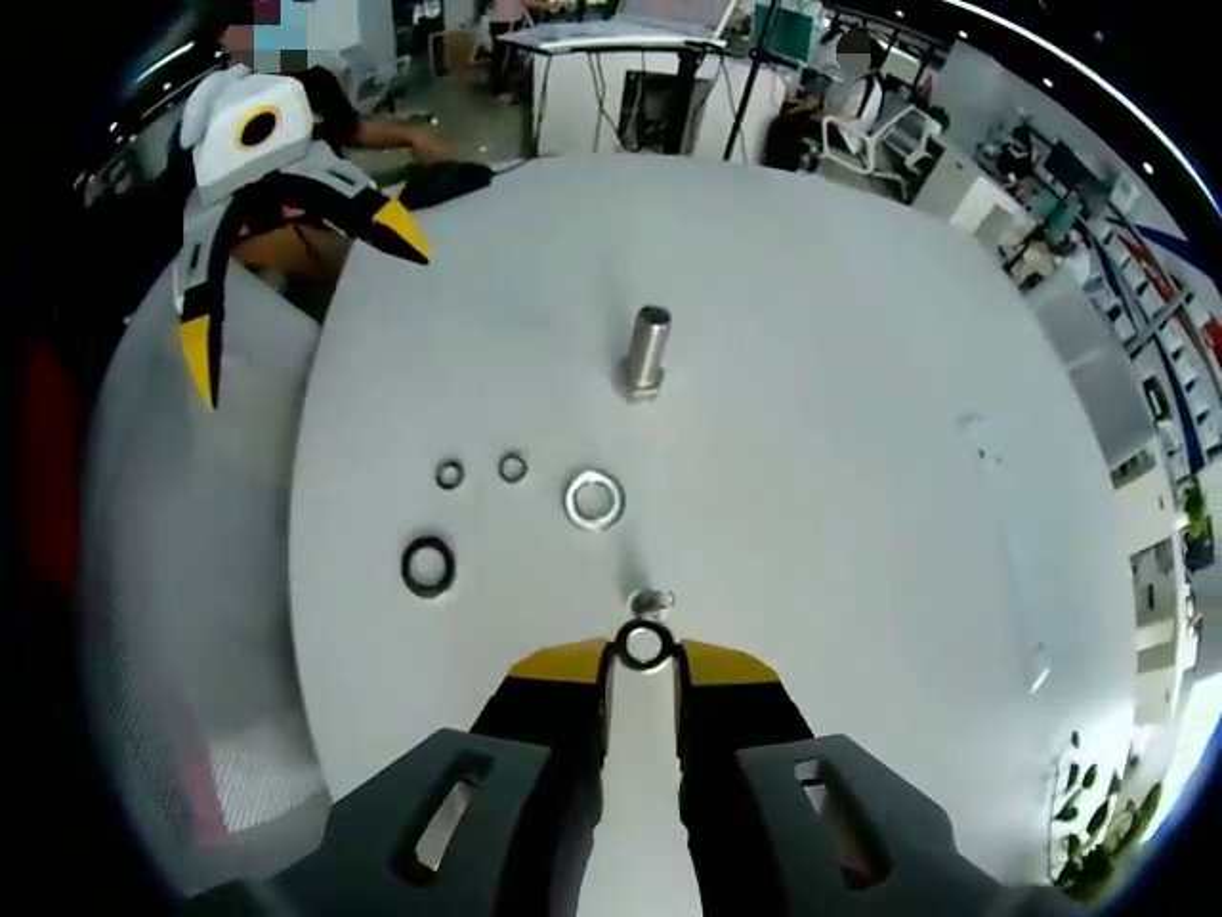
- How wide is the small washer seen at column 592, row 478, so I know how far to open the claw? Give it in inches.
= 1.3
